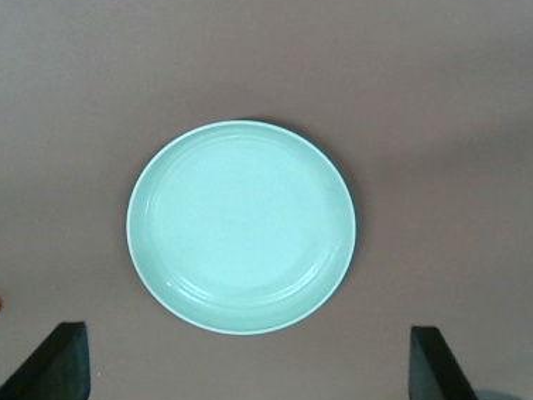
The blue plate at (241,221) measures 199 millimeters across.
